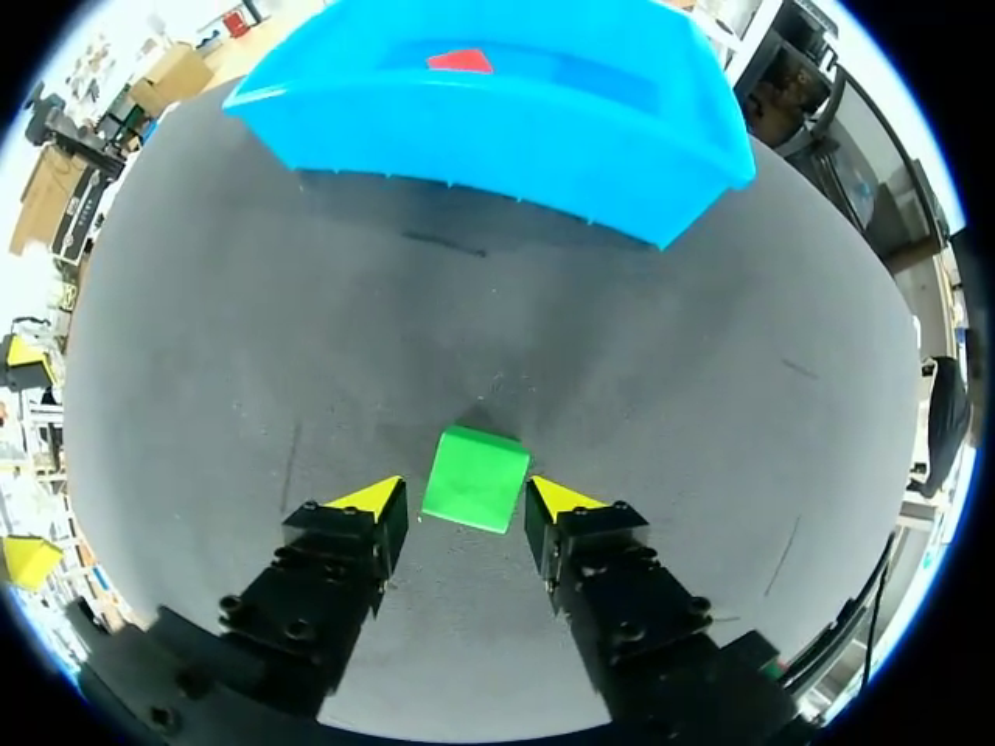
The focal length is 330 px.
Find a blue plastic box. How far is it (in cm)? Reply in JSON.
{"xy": [602, 120], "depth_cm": 7.4}
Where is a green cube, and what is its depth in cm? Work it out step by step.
Position in the image: (478, 467)
Edge pixels: (432, 466), (519, 490)
Size in pixels = √((519 − 432)² + (490 − 466)²) = 90 px
True size ≈ 2.8 cm
Depth = focal length × true size ÷ size in pixels = 330 × 2.8 ÷ 90 = 10.3 cm
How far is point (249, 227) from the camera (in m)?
0.147
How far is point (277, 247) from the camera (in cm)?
14.4
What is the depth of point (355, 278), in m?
0.137
